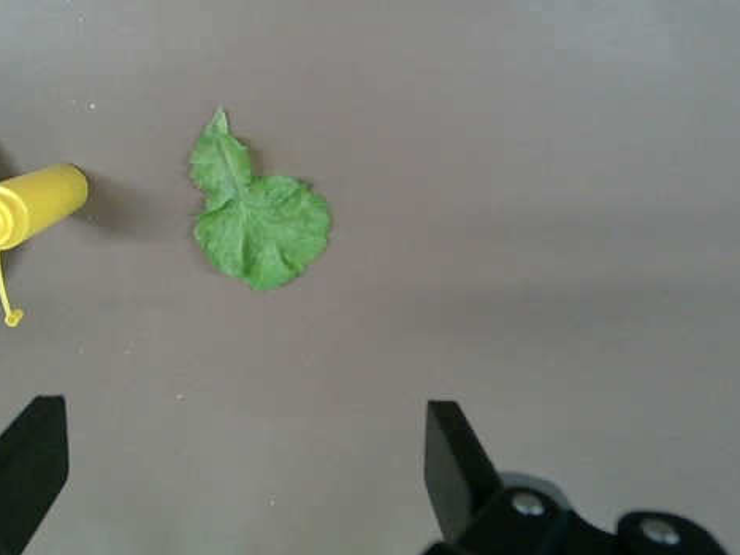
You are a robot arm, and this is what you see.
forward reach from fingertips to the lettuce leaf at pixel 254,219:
40.4 cm
